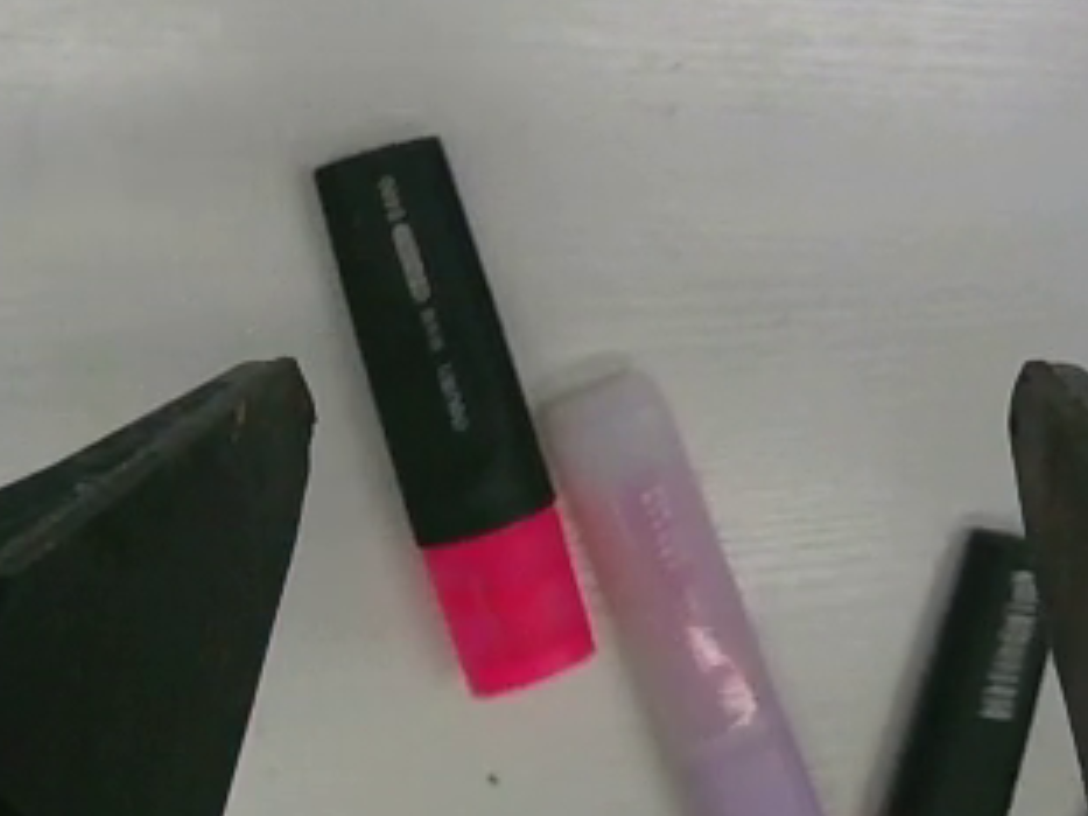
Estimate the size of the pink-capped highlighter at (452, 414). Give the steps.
Real size: about 10.4 cm
Edge pixels: (371, 151), (534, 679)
Size in pixels = sqrt((534 - 371)^2 + (679 - 151)^2) = 553 px
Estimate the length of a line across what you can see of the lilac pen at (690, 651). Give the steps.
Real size: about 2.5 cm
Edge pixels: (634, 673), (749, 629)
Size in pixels = sqrt((749 - 634)^2 + (673 - 629)^2) = 123 px
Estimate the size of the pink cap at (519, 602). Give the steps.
Real size: about 2.5 cm
Edge pixels: (450, 626), (576, 584)
Size in pixels = sqrt((576 - 450)^2 + (626 - 584)^2) = 133 px
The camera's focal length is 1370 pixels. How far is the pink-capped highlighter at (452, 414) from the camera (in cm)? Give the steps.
Distance from the camera = focal length * real size / size in pixels = 1370 * 10.4 / 553 = 25.8 cm
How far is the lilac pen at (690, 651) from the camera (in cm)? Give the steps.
Distance from the camera = focal length * real size / size in pixels = 1370 * 2.5 / 123 = 27.8 cm
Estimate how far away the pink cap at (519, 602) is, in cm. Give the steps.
Distance from the camera = focal length * real size / size in pixels = 1370 * 2.5 / 133 = 25.8 cm
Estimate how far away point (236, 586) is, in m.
0.131
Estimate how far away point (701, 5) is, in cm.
27.3
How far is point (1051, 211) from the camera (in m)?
0.302
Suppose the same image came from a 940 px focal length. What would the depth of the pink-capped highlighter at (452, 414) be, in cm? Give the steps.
Distance from the camera = focal length * real size / size in pixels = 940 * 10.4 / 553 = 17.7 cm
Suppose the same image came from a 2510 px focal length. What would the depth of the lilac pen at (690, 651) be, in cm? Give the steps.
Distance from the camera = focal length * real size / size in pixels = 2510 * 2.5 / 123 = 51.0 cm
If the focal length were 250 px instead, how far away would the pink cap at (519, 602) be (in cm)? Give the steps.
Distance from the camera = focal length * real size / size in pixels = 250 * 2.5 / 133 = 4.7 cm
